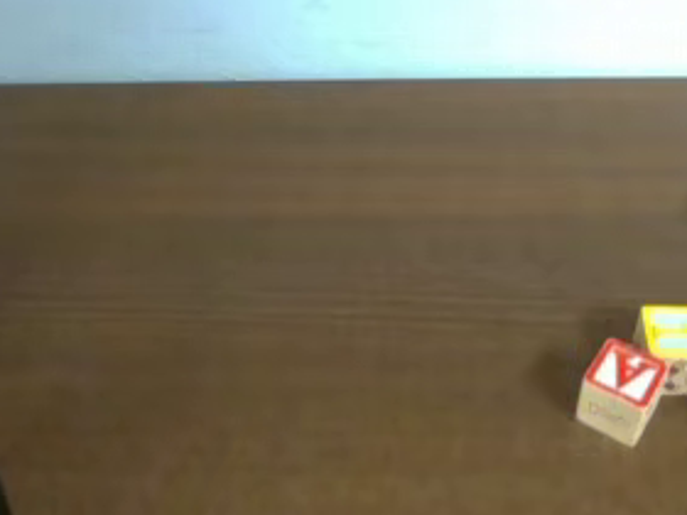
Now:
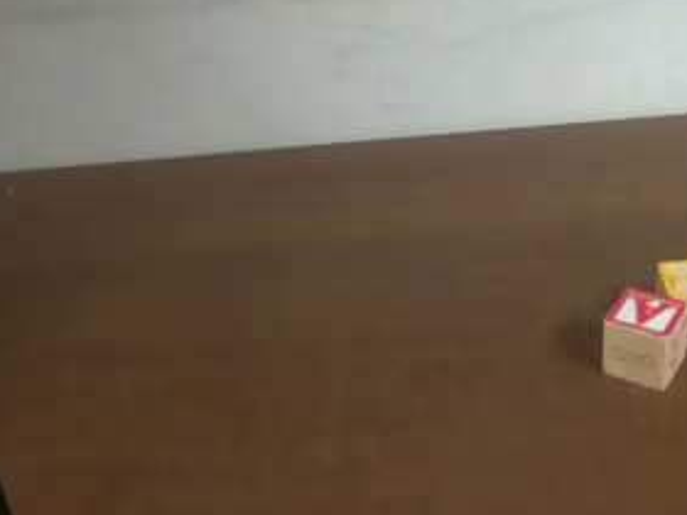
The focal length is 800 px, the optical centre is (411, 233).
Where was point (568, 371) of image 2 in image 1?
[540, 413]
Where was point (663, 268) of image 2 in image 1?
[646, 315]
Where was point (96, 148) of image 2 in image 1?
[45, 64]
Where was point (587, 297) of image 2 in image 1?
[565, 320]
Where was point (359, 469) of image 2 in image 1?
out of view
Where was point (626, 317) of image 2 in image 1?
[606, 378]
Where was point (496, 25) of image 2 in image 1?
out of view
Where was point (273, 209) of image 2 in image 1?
[241, 168]
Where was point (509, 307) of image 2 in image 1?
[485, 326]
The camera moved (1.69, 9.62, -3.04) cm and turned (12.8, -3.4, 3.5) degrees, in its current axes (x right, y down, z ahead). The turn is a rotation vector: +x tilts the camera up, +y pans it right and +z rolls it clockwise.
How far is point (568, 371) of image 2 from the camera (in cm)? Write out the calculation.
In image 1: (540, 413)
Lens distortion: small
Without the rotation = (540, 413) rotated by (-12.8, 3.4, -3.5) degrees = (619, 607)
Parallax in y = 607 - 371 = 236 px
Pixels from centre = 607 - 233 = 374 px
Depth = (focal length · move down - pixels from centre · move ahead) / parallax = (800 · 9.62 - 374 · (-3.04)) / 236 = (7696 - (-1136.96)) / 236 = 8832.96 / 236 = 37.4 cm
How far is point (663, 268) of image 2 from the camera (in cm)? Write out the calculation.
In image 1: (646, 315)
Lens distortion: small
Without the rotation = (646, 315) rotated by (-12.8, 3.4, -3.5) degrees = (722, 489)
Parallax in y = 489 - 268 = 221 px
Pixels from centre = 489 - 233 = 256 px
Depth = (focal length · move down - pixels from centre · move ahead) / parallax = (800 · 9.62 - 256 · (-3.04)) / 221 = (7696 - (-778.24)) / 221 = 8474.24 / 221 = 38.3 cm
